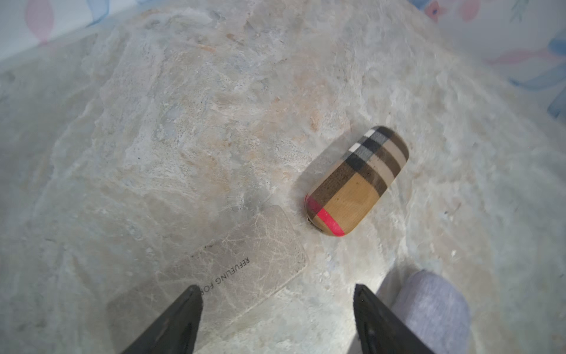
Distance of the tan plaid case located at <357, 180> relative to the spot at pixel <168, 18>? -> Around 347 mm, point to point.
depth from camera for the tan plaid case located at <357, 180> -> Roughly 220 mm.
If I drew a straight line from the grey-lilac felt case located at <428, 306> to the spot at pixel <511, 21>, how long would it be? -> That's roughly 548 mm.
how about the spot at pixel <161, 204>, is it farther than 300 mm from the camera -> no
I'm wondering how far the spot at pixel <161, 204> is from the spot at pixel <181, 234>. -> Somewhere around 38 mm.
